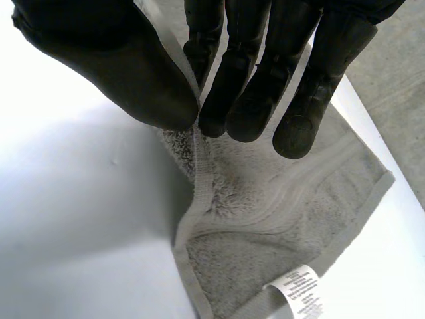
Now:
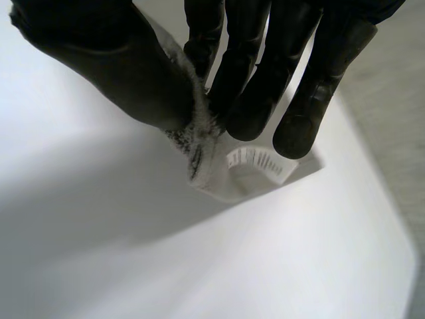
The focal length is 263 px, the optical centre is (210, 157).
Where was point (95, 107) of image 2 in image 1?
[135, 261]
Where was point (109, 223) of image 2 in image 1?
out of view
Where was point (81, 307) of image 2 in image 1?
out of view
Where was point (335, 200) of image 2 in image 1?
out of view
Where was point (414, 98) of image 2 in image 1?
out of view
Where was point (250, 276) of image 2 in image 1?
out of view
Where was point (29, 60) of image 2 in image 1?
[51, 183]
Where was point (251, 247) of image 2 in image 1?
out of view
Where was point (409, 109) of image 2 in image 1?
out of view
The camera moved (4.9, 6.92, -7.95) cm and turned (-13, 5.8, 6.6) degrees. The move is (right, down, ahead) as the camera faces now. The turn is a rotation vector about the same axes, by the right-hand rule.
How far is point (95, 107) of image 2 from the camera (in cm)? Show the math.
Same point in image 1: (135, 261)
Lens distortion: small
Corrected for the turn = (135, 261) rotated by (13, -5.8, -6.6) degrees = (120, 208)
Disparity in y = 208 − 107 = 101 px
Pixels from centre = 208 − 157 = 51 px
Depth = (focal length × move down − pixels from centre × move ahead) ÷ disparity = (263 × 6.92 − 51 × (-7.95)) ÷ 101 = (1819.96 − (-405.45)) ÷ 101 = 2225.41 ÷ 101 = 22.0 cm
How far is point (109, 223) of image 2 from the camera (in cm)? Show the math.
Same point in image 1: out of view, so can't triangulate
Depth by eye ≈ 19.3 cm
